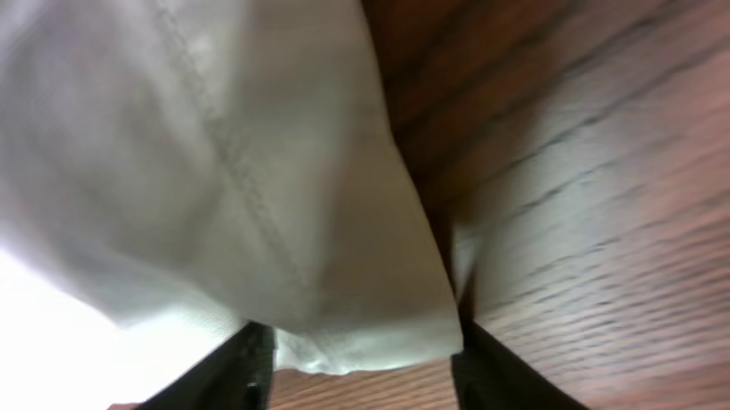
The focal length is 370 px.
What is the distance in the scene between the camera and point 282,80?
0.065m

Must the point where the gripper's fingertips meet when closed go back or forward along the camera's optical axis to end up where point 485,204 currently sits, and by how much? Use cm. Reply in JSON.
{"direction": "back", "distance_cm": 1.8}

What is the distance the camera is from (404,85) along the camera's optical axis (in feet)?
0.212

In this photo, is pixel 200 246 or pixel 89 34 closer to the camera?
pixel 89 34

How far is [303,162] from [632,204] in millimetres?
66

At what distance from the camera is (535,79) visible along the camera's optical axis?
0.062 meters

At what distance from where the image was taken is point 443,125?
68 mm

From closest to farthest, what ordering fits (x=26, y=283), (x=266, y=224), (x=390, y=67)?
(x=390, y=67), (x=266, y=224), (x=26, y=283)

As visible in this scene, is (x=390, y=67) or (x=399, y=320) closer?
(x=390, y=67)

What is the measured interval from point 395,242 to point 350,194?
1.6 cm

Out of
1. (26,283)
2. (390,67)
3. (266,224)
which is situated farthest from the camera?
(26,283)

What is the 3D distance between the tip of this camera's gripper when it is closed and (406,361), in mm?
16

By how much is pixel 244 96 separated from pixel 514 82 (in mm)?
48

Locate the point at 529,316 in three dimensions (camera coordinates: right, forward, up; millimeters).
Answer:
(43, 94, -29)

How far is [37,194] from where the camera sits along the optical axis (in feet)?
0.286

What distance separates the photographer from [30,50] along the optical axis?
69 mm

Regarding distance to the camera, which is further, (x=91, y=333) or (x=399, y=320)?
(x=91, y=333)

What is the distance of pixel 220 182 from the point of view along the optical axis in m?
0.079

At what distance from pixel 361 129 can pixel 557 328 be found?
2.91 inches

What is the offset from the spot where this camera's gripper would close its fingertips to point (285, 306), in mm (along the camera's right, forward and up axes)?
(-19, 0, 8)

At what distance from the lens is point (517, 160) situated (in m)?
0.070

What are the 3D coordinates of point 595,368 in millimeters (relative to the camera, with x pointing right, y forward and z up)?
(66, 103, -46)

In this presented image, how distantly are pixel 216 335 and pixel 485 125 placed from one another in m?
0.094

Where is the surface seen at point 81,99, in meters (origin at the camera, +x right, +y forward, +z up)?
(-0.056, 0.073, 0.021)

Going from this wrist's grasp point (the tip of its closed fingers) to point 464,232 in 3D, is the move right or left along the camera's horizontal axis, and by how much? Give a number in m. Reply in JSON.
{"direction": "right", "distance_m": 0.023}

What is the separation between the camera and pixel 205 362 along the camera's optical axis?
0.068 metres

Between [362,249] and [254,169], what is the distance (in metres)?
0.030
